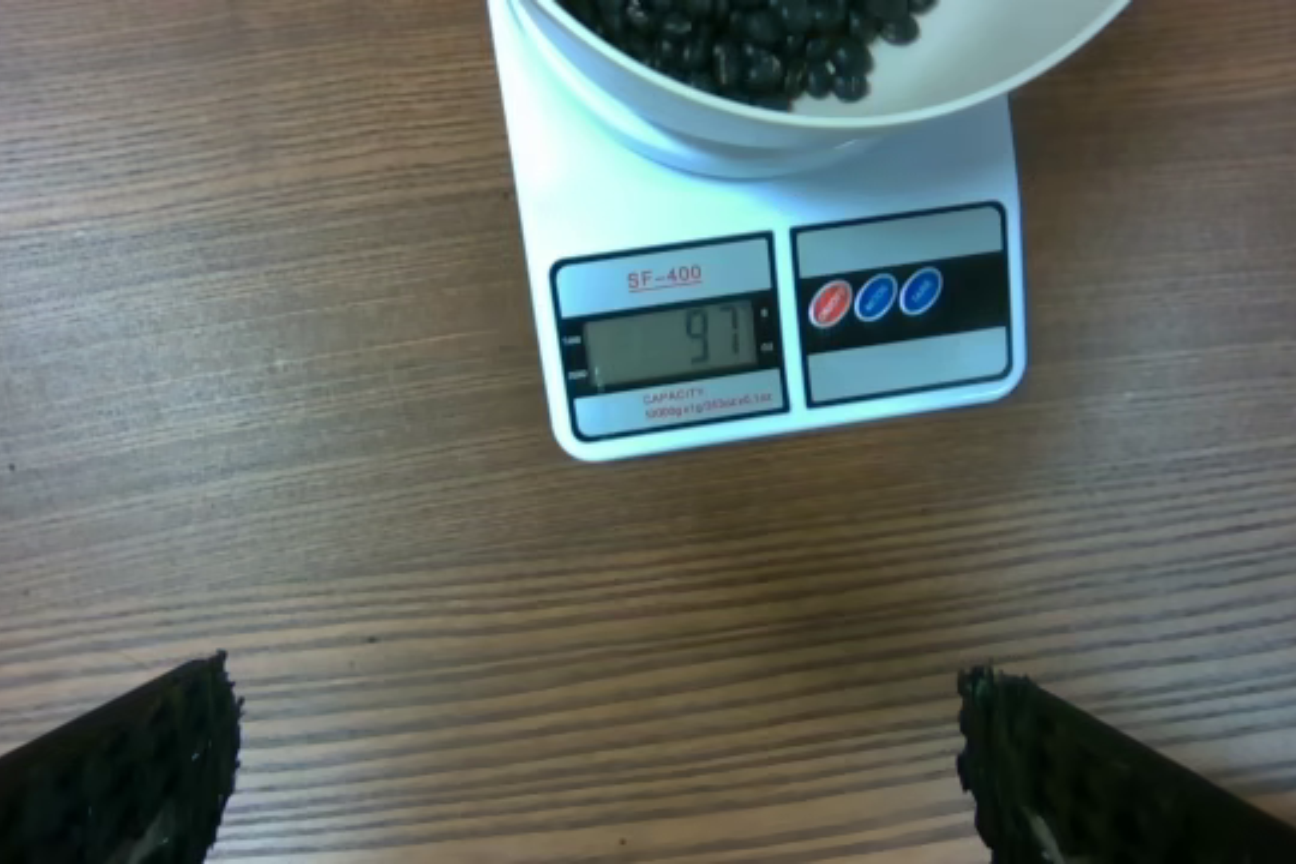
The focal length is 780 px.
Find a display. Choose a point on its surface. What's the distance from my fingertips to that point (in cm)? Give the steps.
Where the fingertips would meet: pixel (609, 709), depth ≈ 9.5 cm
Display: pixel (675, 344), depth ≈ 23.8 cm
Ahead = object depth − fingertip depth = 23.8 − 9.5 = 14.3 cm
Right of the fingertips ≈ 1.9 cm
Down from the fingertips ≈ -6.1 cm
Total distance = √(ahead² + right² + down²) = √(14.3² + 1.9² + (-6.1)²) = 15.7 cm
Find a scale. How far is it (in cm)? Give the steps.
Position in the image: (788, 303)
Edges: (524, 234), (1013, 162)
Size in pixels = √((1013 − 524)² + (234 − 162)²) = 494 px
True size ≈ 15.1 cm
Distance from the camera = focal length × true size / size in pixels = 780 × 15.1 / 494 = 23.8 cm
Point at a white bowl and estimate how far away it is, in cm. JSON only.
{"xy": [990, 44], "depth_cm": 18.8}
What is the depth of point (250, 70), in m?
0.245
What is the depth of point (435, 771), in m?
0.261
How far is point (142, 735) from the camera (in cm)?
7.6
